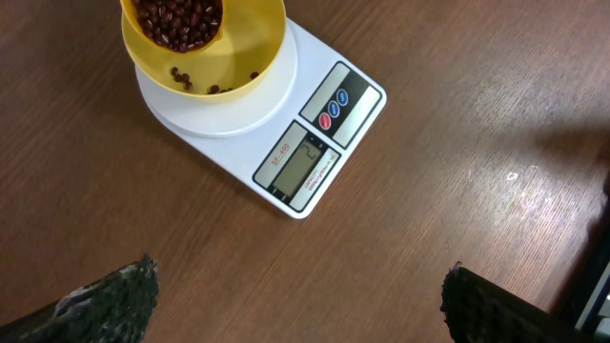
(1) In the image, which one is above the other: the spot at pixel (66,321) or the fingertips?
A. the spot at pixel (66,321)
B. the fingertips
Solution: B.
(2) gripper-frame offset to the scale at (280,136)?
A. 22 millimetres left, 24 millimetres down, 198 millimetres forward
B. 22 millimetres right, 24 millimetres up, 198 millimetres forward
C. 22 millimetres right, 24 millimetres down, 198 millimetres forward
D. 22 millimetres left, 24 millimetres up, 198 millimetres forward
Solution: A.
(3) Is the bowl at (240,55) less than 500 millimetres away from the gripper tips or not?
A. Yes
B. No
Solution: A.
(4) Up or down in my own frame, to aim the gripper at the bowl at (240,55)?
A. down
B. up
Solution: B.
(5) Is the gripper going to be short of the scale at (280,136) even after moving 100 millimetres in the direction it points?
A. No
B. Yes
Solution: B.
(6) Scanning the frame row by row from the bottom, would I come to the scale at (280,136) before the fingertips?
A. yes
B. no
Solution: B.
